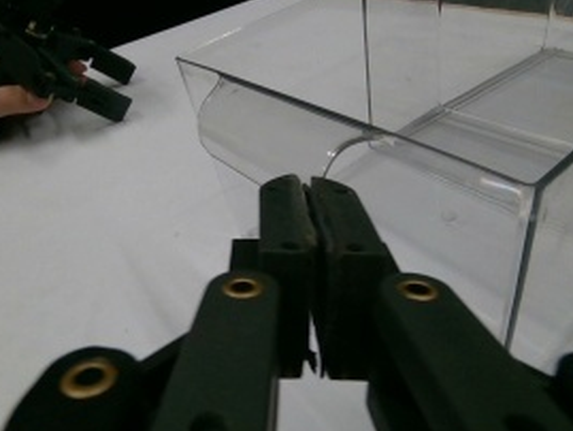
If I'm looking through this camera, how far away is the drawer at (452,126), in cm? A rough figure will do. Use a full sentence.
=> The drawer at (452,126) is at a depth of 30 cm.
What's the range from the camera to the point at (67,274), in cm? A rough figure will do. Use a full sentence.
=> The camera is separated from the point at (67,274) by 24 cm.
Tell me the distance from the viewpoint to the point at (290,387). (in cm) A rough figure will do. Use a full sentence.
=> The camera is separated from the point at (290,387) by 17 cm.
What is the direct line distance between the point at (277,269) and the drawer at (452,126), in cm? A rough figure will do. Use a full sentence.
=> Between the point at (277,269) and the drawer at (452,126), the distance is 25 cm.
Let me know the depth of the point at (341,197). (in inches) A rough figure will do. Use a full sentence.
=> The z-distance from the camera to the point at (341,197) is 4 in.
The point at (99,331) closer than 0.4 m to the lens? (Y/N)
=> Y
